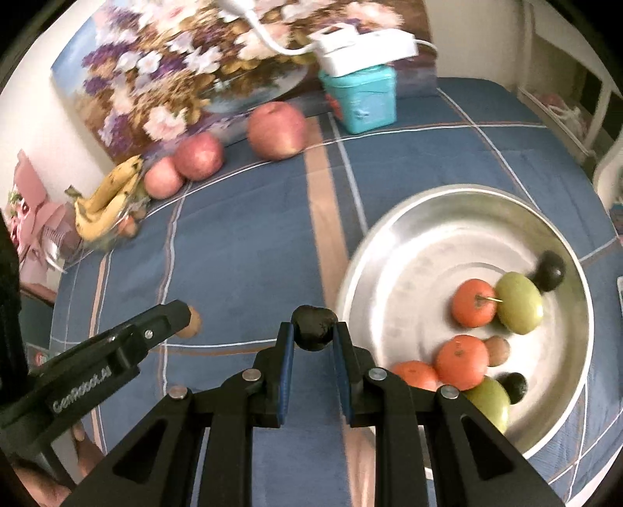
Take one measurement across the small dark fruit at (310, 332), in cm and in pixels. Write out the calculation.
Actual size ≈ 2.2 cm
Endpoints: (306, 350), (317, 307)
Apparent size = √((317 − 306)² + (350 − 307)²) = 44 px
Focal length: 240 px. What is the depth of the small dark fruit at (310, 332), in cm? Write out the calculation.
Depth = focal length × actual size / apparent size = 240 × 2.2 / 44 = 12.0 cm
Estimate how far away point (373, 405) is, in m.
0.07
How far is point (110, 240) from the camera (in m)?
0.31
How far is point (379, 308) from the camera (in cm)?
17.2
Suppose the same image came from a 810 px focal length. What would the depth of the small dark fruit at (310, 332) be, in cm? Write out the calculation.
Depth = focal length × actual size / apparent size = 810 × 2.2 / 44 = 40.5 cm
